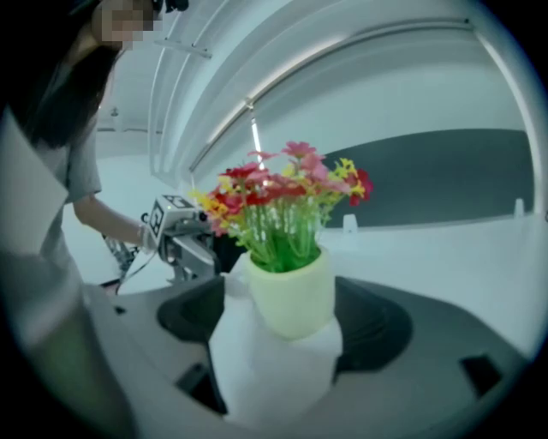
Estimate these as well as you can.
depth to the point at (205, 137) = 134.5 cm.
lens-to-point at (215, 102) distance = 89.3 cm.
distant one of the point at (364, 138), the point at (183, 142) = The point at (183, 142).
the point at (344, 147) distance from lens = 55.8 cm.
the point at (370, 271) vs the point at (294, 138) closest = The point at (370, 271).
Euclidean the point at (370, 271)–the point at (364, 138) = 61.0 cm.
